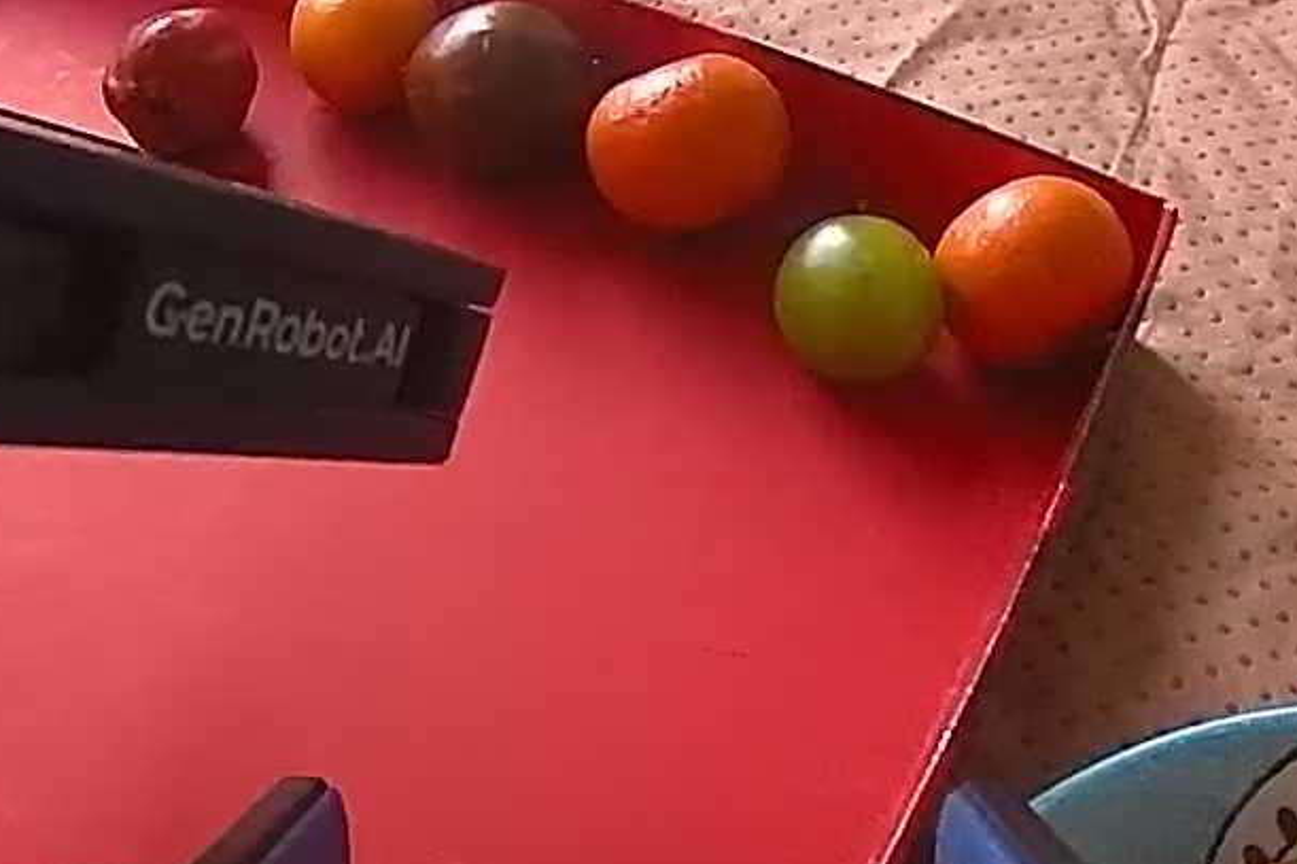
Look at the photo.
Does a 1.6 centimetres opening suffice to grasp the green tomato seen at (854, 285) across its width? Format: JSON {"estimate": false}
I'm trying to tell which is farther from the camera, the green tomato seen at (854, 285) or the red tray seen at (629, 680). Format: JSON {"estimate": "green tomato"}
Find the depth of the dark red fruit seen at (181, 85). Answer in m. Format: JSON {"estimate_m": 0.31}
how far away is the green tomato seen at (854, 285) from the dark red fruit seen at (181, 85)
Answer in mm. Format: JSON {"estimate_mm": 145}
